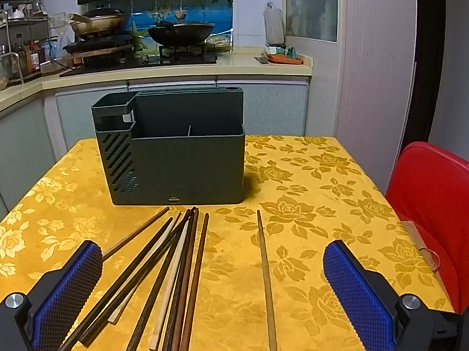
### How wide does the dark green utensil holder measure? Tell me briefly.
Best guess: 20.7cm.

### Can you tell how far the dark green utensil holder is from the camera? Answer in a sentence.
The depth is 38.1cm.

